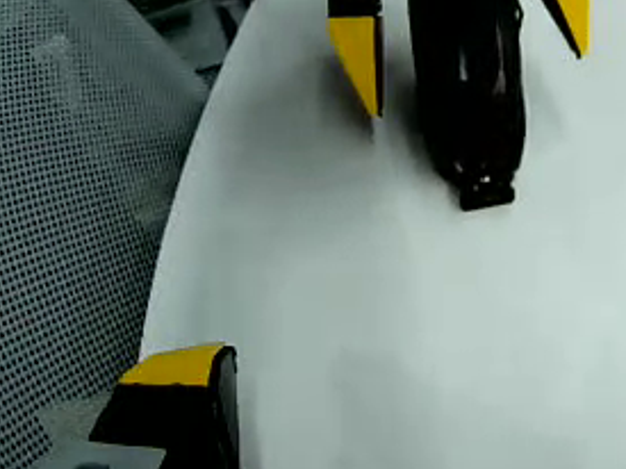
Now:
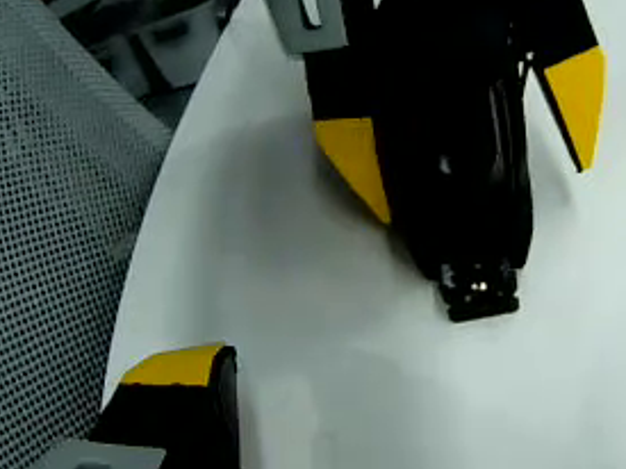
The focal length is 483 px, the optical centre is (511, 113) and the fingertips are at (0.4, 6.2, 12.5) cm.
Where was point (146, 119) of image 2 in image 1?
[185, 75]
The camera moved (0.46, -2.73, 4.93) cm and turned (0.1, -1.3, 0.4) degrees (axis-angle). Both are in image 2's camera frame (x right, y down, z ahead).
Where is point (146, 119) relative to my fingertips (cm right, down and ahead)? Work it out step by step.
Same point in image 1: (185, 75)
Lens distortion: too large to triangulate
Estimated depth ≈ 23.6 cm
Right of the camera ≈ -22.5 cm
Down from the camera ≈ 0.3 cm
Offset = (right, down, depth) − fingertips = (-22.5, 0.3, 23.6) − (0.4, 6.2, 12.5) = (-22.9, -5.9, 11.1) cm
If I closed now, would that point be between the fingertips? no
